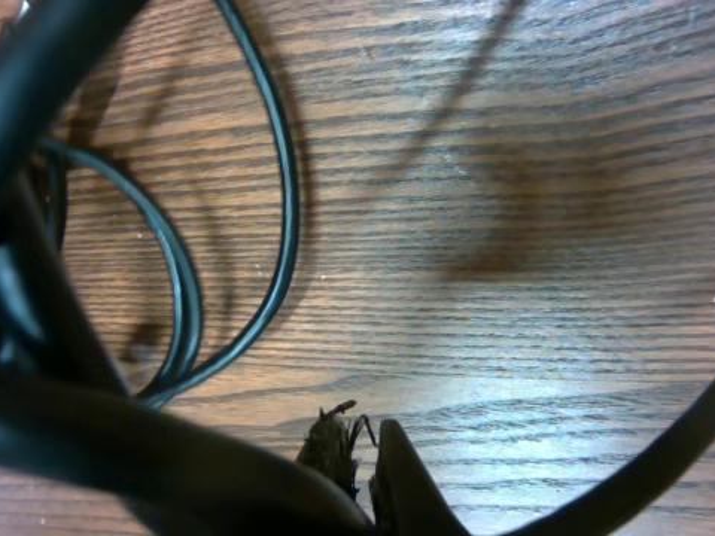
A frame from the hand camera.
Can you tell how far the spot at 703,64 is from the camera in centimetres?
9.4 cm
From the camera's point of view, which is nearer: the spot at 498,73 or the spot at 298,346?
The spot at 498,73
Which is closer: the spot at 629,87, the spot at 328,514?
The spot at 328,514
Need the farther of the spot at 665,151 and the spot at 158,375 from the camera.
The spot at 158,375
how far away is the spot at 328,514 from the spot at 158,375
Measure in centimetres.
11.3 cm
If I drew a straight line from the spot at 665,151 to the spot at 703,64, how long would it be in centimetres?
1.8 cm
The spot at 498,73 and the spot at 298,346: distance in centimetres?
9.2 cm
